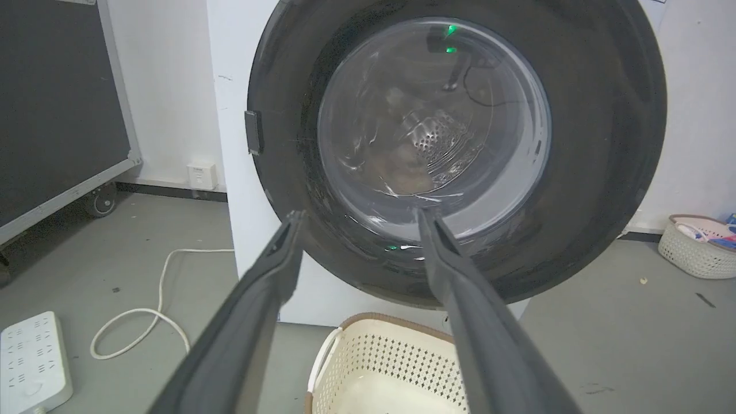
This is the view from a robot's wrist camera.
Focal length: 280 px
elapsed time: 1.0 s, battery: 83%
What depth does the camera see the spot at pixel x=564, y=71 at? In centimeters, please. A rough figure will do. Close to 34 cm.
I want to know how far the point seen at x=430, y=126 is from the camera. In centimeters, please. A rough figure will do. Approximately 46 cm.
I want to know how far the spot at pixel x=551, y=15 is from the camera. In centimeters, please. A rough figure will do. The camera is 31 cm from the spot at pixel x=551, y=15.
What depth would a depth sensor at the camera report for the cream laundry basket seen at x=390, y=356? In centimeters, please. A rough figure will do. Roughly 56 cm from the viewpoint.
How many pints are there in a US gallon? 8 pints
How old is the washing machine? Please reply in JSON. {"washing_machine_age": null, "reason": "The age can't be told from the photo."}
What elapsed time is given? 1.0 s
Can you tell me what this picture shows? A two-fingered gripper is in front of a front-loading washing machine with a round dark-rimmed door, with a cream basket on the grey floor below.
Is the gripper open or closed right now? It's open.
